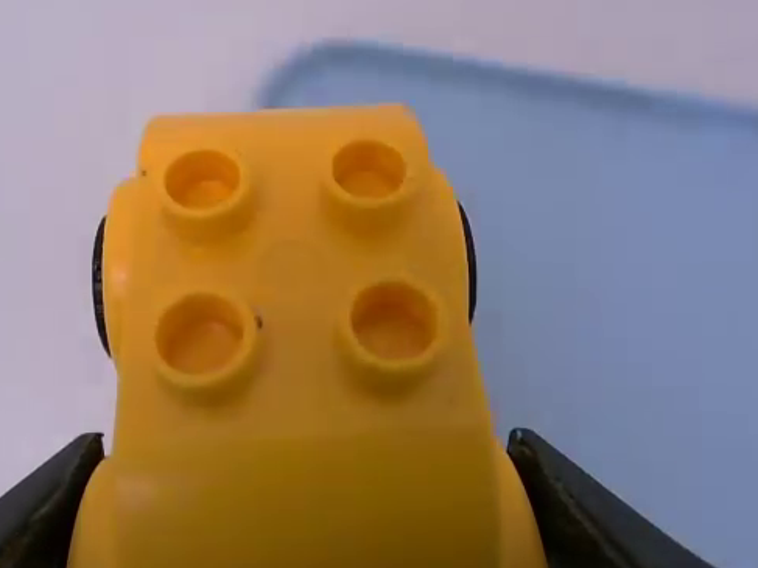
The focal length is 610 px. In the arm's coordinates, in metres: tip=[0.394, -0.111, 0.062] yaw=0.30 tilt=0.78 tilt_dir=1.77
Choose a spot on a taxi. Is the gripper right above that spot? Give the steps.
Taxi: at (296, 361)
Going straight down, the gripper lands at: (309, 467)
Error right in the picture ≈ -0.005 m
Error up in the picture ≈ 0.012 m
Picture right, in the arm's axes = (cos(yaw), sin(yaw)) = (cos(0.30), sin(0.30)) = (0.955, 0.296)
Picture up, in the arm's axes = (-sin(yaw), cos(yaw)) = (-0.296, 0.955)
Move = error right × picture right + error up × picture up = -0.005 × (0.955, 0.296) + 0.012 × (-0.296, 0.955) = (-0.008, 0.010) m
New position = tip + move = (0.394, -0.111) + (-0.008, 0.010) = (0.386, -0.101) m
Distance to move = √((-0.008)² + 0.010²) = 0.013 m
Lined up (within 0.02 m)? 0.013 < 0.02, so yes
